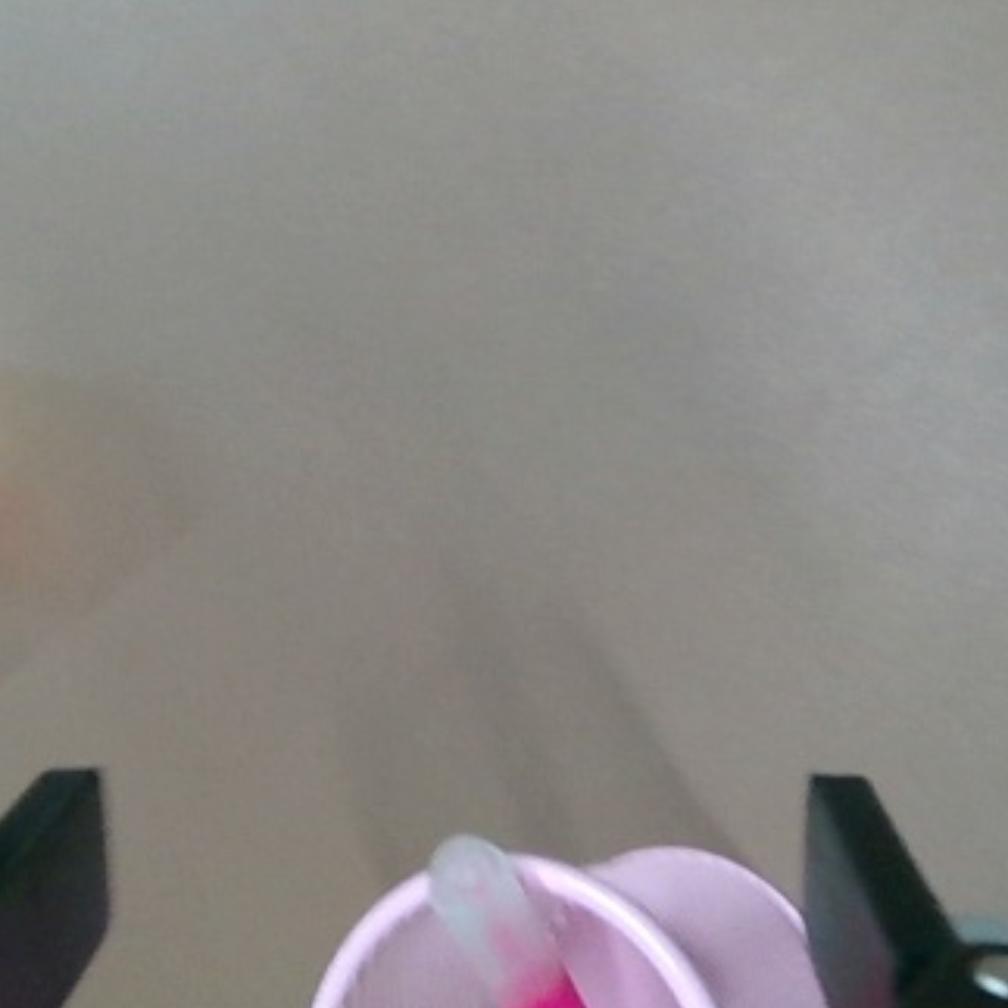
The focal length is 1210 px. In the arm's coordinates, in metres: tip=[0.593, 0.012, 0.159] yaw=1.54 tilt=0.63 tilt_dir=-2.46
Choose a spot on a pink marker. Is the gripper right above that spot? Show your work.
Pink marker: at (479, 897)
Going straight down, the gripper lands at: (765, 855)
Offset right in the picture: about -0.026 m
Offset up in the picture: about -0.007 m
Picture right, in the arm's axes = (cos(yaw), sin(yaw)) = (cos(1.54), sin(1.54)) = (0.031, 1.000)
Picture up, in the arm's axes = (-sin(yaw), cos(yaw)) = (-1.000, 0.031)
Move = offset right * picture right + offset up * picture up = -0.026 * (0.031, 1.000) + (-0.007) * (-1.000, 0.031) = (0.006, -0.026) m
Target = tip + move = (0.593, 0.012) + (0.006, -0.026) = (0.599, -0.014) m
Distance to move = sqrt(0.006^2 + (-0.026)^2) = 0.027 m
Lined up (within 0.02 m)? 0.027 >= 0.02, so no
